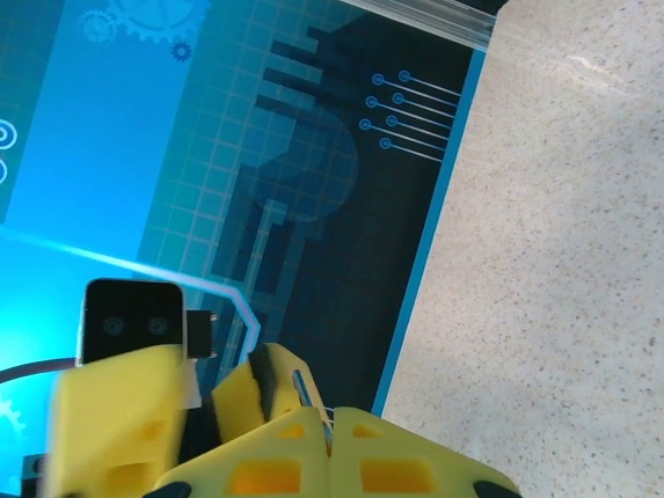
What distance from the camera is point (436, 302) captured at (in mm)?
573

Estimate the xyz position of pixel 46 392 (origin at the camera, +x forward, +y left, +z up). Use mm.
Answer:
(652, 423, -212)

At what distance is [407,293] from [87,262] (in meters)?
0.49

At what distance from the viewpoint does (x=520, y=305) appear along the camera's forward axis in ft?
1.29

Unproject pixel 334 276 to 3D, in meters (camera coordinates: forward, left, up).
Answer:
(0.713, -0.003, -0.043)

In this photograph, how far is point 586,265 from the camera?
0.33 meters

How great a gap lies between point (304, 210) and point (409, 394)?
0.31 metres

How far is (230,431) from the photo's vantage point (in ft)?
0.49

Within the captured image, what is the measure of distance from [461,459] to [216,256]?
0.65 metres

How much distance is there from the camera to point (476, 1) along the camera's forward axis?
2.249 feet

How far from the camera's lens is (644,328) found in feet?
0.87

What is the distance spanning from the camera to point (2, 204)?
637 mm

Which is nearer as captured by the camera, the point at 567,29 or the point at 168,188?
the point at 567,29

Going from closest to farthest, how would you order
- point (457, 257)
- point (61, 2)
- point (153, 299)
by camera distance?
point (153, 299)
point (457, 257)
point (61, 2)

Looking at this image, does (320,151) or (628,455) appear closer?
(628,455)

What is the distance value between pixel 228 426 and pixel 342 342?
0.58 m

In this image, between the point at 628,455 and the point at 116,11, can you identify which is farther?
the point at 116,11

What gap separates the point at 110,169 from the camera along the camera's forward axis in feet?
2.17

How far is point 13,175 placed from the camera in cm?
63.9

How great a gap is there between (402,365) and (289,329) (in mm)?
187

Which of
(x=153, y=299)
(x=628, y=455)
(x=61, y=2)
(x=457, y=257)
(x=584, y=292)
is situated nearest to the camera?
(x=153, y=299)

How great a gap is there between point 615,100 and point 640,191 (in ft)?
0.30

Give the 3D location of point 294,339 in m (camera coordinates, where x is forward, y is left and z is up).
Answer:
(0.706, 0.058, -0.143)
